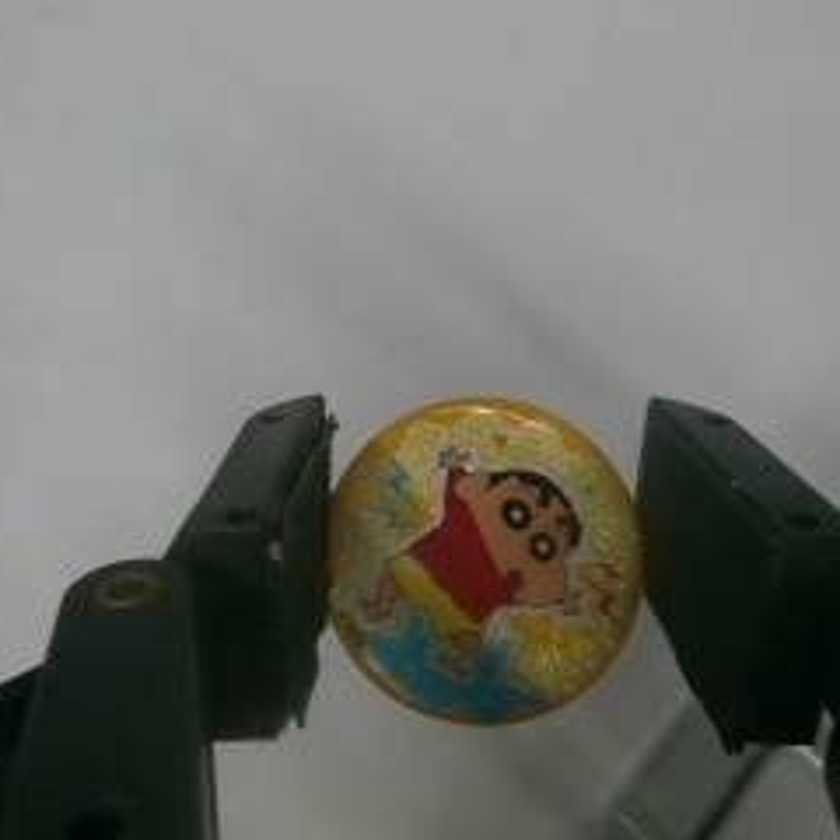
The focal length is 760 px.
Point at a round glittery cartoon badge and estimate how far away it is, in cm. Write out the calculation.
Position in the image: (484, 558)
Endpoints: (484, 400), (484, 722)
Apparent span = 722 - 400 = 322 px
Actual span ~ 3.6 cm
Distance from the camera = focal length * actual span / apparent span = 760 * 3.6 / 322 = 8.5 cm
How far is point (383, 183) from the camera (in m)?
0.210
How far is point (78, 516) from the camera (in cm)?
18.0
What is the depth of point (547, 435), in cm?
8.8
